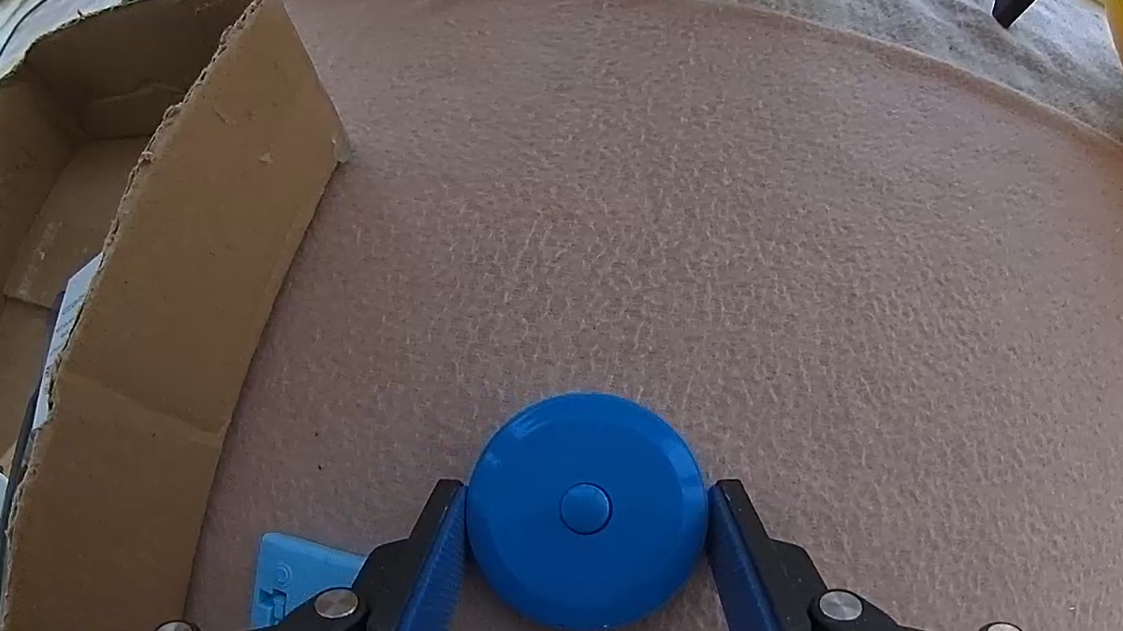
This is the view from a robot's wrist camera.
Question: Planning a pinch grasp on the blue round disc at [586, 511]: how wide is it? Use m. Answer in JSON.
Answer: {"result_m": 0.048}

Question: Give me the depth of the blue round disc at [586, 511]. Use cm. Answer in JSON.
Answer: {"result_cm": 10.7}

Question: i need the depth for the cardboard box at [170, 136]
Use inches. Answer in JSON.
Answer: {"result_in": 3.4}

